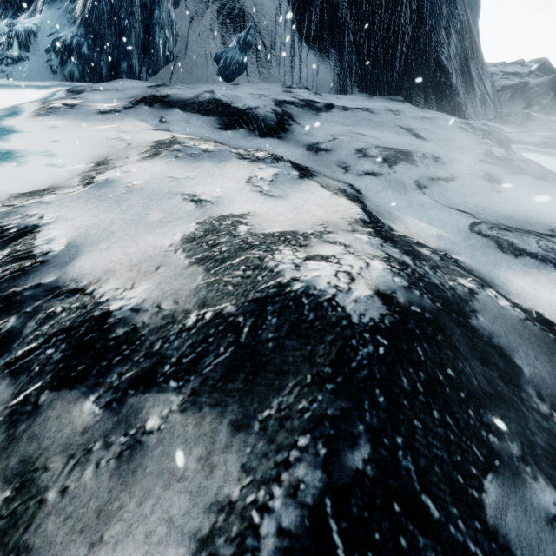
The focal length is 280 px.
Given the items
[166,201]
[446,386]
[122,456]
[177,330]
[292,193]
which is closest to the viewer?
[122,456]

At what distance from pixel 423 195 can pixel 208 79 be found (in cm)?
1188

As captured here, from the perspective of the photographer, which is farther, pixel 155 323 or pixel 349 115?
pixel 349 115

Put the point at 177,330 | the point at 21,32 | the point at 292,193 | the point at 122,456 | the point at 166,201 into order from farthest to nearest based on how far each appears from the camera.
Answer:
the point at 21,32, the point at 292,193, the point at 166,201, the point at 177,330, the point at 122,456

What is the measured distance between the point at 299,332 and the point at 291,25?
17.5 m

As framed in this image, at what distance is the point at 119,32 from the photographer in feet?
37.0

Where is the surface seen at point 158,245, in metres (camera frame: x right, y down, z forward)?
(-1.25, -0.34, 2.91)

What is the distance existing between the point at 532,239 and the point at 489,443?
4118 millimetres

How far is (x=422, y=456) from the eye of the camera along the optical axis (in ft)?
4.95

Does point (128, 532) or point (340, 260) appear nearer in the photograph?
point (128, 532)

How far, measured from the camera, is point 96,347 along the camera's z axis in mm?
1977

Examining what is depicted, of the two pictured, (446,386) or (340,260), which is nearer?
(446,386)

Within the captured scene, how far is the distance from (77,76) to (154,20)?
4195 mm

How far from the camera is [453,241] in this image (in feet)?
13.6

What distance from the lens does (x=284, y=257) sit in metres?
2.36

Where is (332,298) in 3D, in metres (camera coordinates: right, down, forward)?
(0.39, 0.15, 1.98)

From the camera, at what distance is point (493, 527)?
1425 millimetres

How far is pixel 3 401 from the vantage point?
1.87 meters

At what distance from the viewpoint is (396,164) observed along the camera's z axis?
6355mm

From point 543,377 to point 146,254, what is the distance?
3523 mm

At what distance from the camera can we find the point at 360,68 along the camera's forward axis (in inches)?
570

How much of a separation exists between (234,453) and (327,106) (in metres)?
11.9

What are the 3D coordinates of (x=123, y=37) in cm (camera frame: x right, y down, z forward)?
(-625, -973, 1127)
